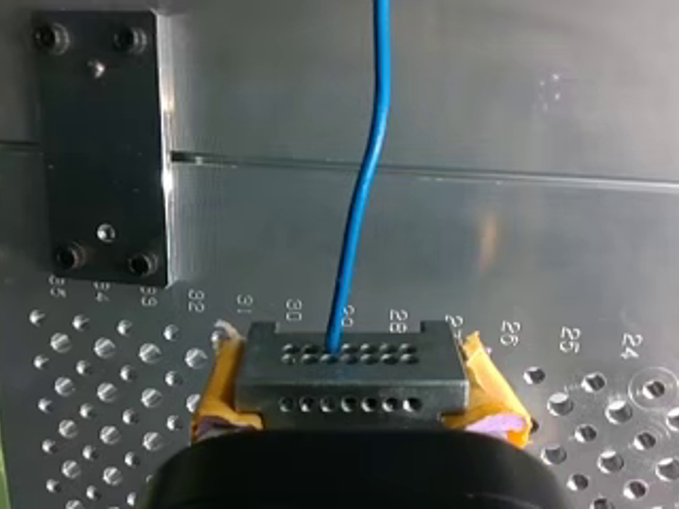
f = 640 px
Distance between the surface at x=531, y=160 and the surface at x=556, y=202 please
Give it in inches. 0.7 inches
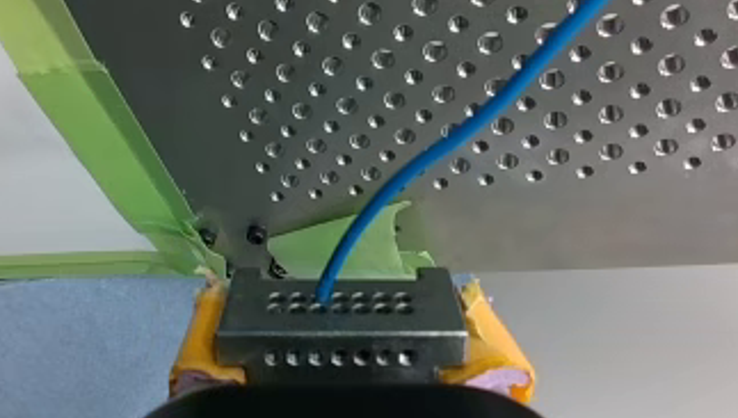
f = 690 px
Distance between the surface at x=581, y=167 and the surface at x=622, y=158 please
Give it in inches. 0.7 inches
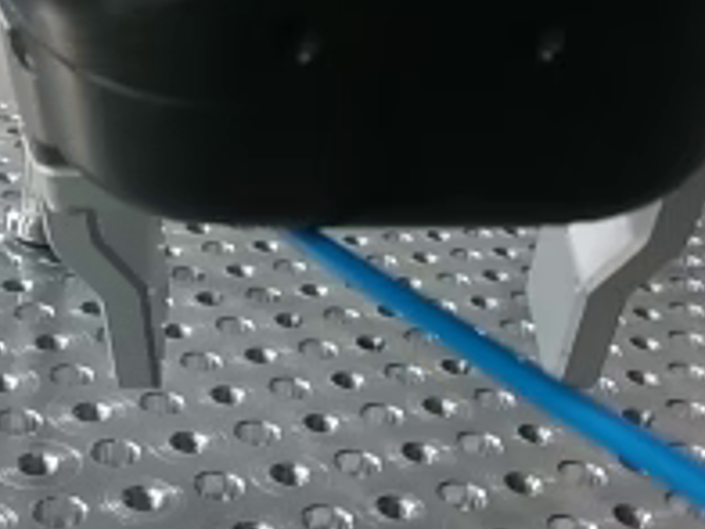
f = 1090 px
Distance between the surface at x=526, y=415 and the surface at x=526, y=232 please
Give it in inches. 4.5 inches
